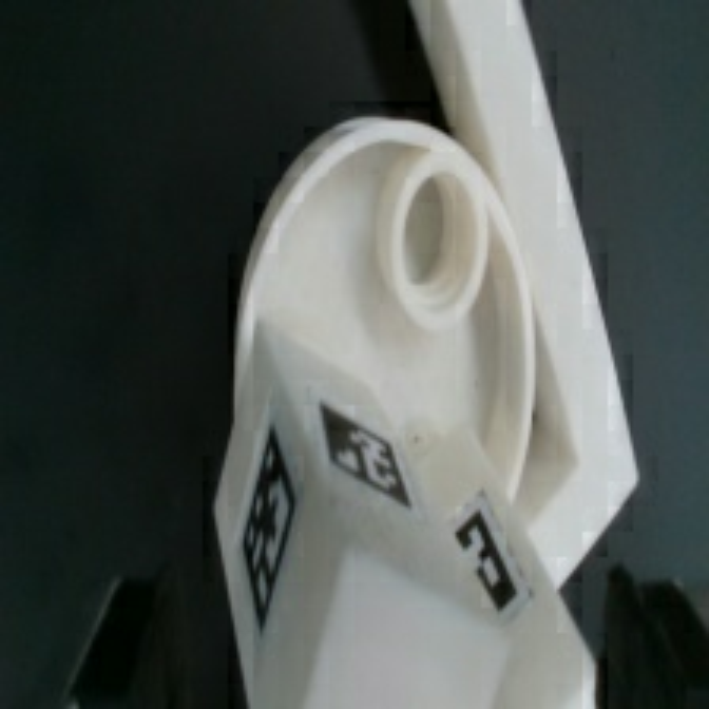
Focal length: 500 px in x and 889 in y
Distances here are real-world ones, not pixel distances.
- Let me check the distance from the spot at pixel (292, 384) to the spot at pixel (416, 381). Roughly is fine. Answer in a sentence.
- The actual distance between the spot at pixel (292, 384) and the spot at pixel (416, 381) is close to 8 centimeters.
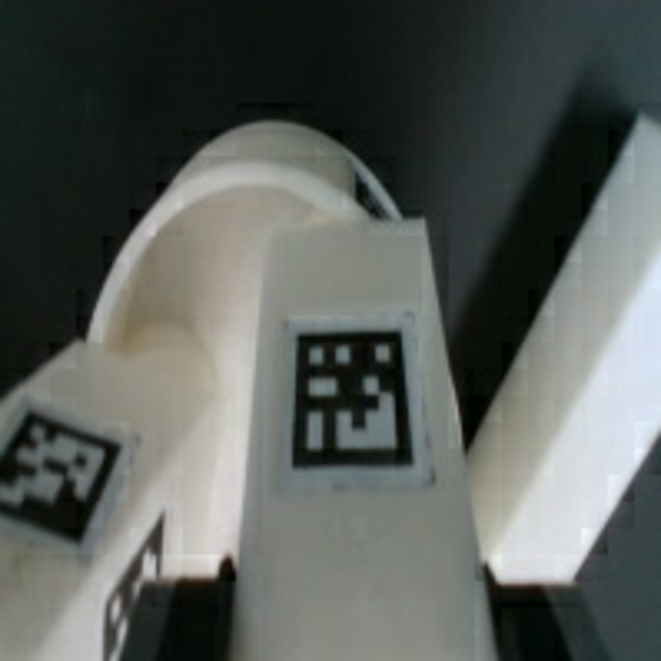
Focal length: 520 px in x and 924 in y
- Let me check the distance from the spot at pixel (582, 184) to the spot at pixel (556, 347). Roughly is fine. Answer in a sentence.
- The actual distance between the spot at pixel (582, 184) and the spot at pixel (556, 347) is close to 3 centimeters.
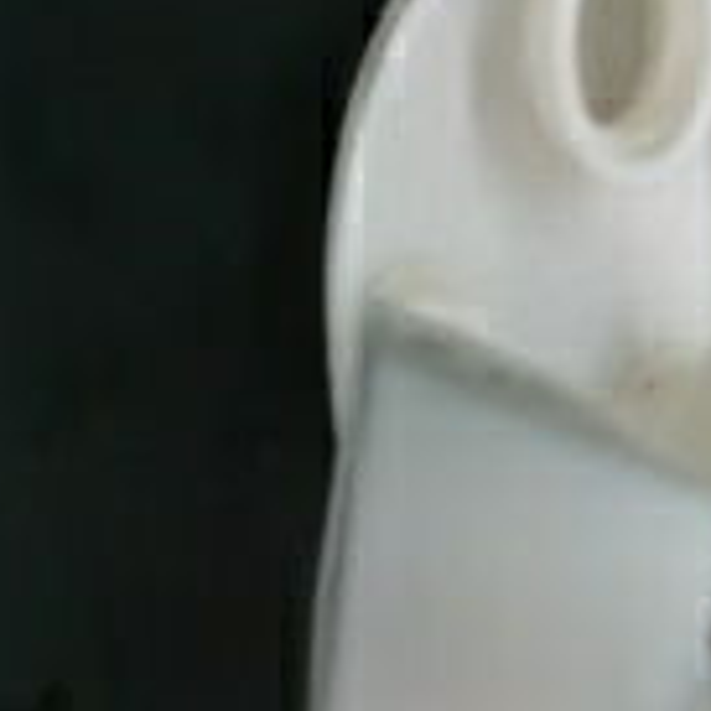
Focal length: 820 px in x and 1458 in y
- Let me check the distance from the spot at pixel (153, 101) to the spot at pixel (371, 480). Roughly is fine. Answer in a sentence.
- The actual distance between the spot at pixel (153, 101) and the spot at pixel (371, 480) is close to 11 centimeters.
